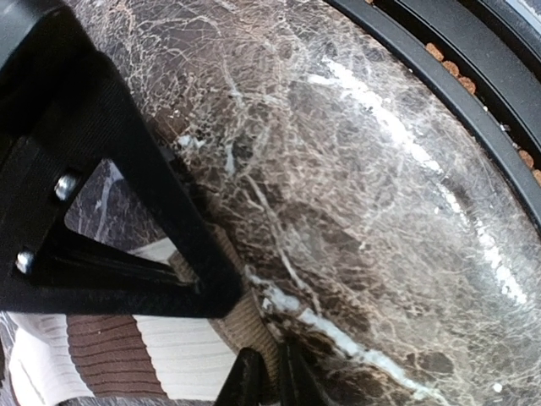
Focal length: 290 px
Which is nearer in depth, the spot at column 323, row 304 or the spot at column 68, row 357?
A: the spot at column 68, row 357 B: the spot at column 323, row 304

B

Where along the depth axis is the spot at column 488, row 206, counting from the camera?
A: 4.4 centimeters B: 12.7 centimeters C: 7.4 centimeters

C

i need the depth for the spot at column 94, row 258
A: 7.3 centimeters B: 3.3 centimeters C: 1.5 centimeters

A

Work out how far the spot at column 94, row 258 is from the spot at column 488, row 206.
A: 12.2 centimeters B: 22.2 centimeters

A

What's the depth to the spot at column 472, row 283?
A: 15.7 centimeters B: 7.6 centimeters

B

Please tell me the depth of the spot at column 467, row 227 as seen from the camera.
A: 7.7 centimeters B: 4.1 centimeters

A

Distance between the spot at column 472, row 283 and the spot at column 467, row 227 please
Report lengths in centimeters.

1.9 centimeters

